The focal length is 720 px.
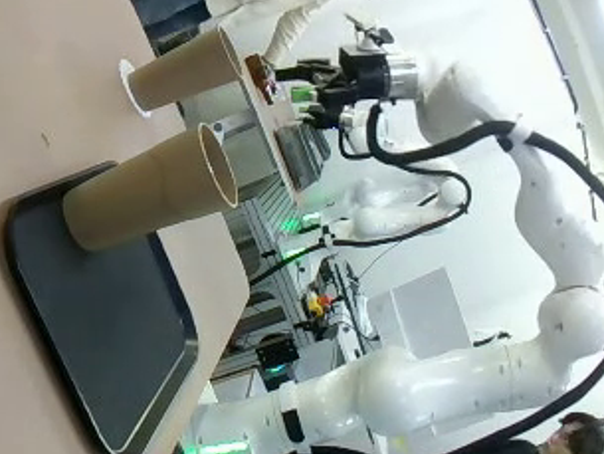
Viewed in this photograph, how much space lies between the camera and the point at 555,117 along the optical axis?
3550 millimetres

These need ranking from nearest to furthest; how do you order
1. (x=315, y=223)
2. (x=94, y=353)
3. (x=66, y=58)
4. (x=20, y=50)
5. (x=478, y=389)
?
1. (x=94, y=353)
2. (x=20, y=50)
3. (x=66, y=58)
4. (x=478, y=389)
5. (x=315, y=223)

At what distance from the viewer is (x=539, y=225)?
1122 mm

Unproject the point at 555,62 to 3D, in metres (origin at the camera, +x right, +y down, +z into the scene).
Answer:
(1.298, -0.837, 3.451)

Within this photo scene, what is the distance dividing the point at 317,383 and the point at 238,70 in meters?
0.516

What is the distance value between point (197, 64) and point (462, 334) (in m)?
1.883

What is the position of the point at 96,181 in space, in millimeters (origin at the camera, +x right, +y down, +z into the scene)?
(-195, -46, 668)

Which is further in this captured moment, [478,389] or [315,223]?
[315,223]

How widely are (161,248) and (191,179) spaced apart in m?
0.261

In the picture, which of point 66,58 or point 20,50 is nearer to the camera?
point 20,50

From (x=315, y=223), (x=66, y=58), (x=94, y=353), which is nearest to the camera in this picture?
(x=94, y=353)

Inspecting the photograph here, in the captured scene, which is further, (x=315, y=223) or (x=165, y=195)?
(x=315, y=223)

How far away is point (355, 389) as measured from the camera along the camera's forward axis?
1.132 meters

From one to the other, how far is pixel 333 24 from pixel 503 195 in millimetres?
1159

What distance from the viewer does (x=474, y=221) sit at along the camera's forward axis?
3514 millimetres

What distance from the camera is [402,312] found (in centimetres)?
276.1

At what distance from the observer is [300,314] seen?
2.581 m

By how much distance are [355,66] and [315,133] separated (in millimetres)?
1796

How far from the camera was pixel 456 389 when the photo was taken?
108.3cm

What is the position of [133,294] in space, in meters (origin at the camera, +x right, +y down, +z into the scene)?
(-0.183, 0.073, 0.769)

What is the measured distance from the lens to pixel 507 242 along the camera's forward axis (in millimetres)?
3555

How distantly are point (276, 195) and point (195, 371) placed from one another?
2004mm

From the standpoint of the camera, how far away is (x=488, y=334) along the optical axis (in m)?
3.683
